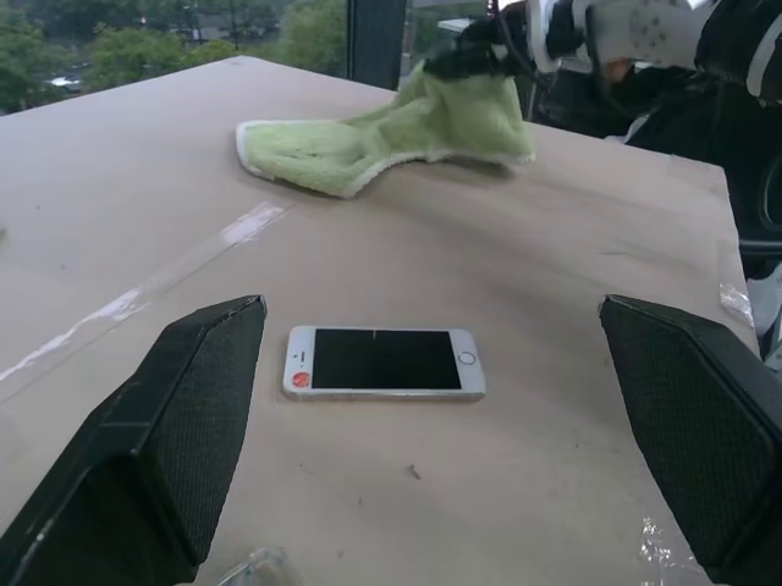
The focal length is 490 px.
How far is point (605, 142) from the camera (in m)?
0.632
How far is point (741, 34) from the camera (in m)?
0.303
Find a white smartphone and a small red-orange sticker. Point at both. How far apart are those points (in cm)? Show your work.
White smartphone: at (332, 363), depth ≈ 28.2 cm
Small red-orange sticker: at (302, 377), depth ≈ 27.2 cm
Gap in the image plane ≈ 1.7 cm
Depth gap = 28.2 - 27.2 = 1.0 cm
Total distance = √(gap in the image plane² + depth gap²) = √(1.7² + 1.0²) = 2.0 cm
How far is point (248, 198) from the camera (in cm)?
43.5
